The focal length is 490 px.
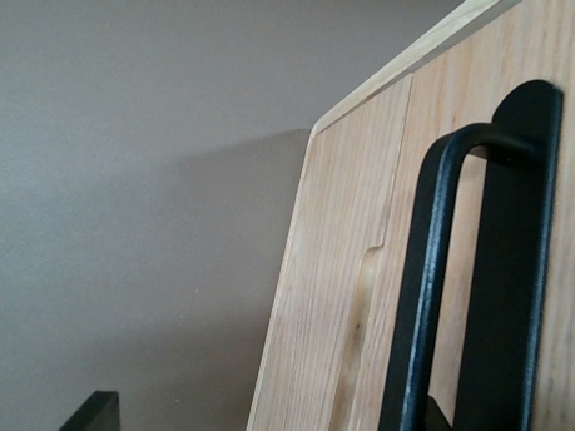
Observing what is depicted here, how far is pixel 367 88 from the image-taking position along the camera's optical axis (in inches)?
11.82

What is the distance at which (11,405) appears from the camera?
32.4 cm

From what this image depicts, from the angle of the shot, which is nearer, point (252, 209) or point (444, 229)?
point (444, 229)

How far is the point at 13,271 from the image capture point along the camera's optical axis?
0.332 metres

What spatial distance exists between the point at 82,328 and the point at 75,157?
122mm

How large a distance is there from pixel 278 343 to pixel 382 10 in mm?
306

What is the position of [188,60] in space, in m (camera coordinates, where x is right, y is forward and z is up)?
(-0.077, 0.382, 0.121)

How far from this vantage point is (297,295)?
1.083 ft

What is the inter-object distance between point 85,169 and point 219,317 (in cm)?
14.7

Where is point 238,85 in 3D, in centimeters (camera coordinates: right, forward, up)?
(-3.9, 39.2, 10.4)

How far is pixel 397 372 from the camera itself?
0.412 ft

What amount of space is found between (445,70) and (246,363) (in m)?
0.260

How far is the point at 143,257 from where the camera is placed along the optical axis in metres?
0.358

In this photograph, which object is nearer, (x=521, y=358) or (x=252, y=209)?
(x=521, y=358)

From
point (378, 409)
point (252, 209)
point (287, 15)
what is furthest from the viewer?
point (287, 15)

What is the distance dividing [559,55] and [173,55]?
0.979 feet

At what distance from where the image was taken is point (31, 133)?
13.55 inches

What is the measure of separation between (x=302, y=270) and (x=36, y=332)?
18.7cm

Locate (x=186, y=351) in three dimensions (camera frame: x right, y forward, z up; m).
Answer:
(-0.075, 0.361, -0.101)

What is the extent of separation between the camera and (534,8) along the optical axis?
0.164 metres

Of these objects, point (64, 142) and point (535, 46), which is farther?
point (64, 142)

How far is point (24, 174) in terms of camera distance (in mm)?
340

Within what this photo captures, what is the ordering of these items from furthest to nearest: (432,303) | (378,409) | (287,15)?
(287,15), (378,409), (432,303)
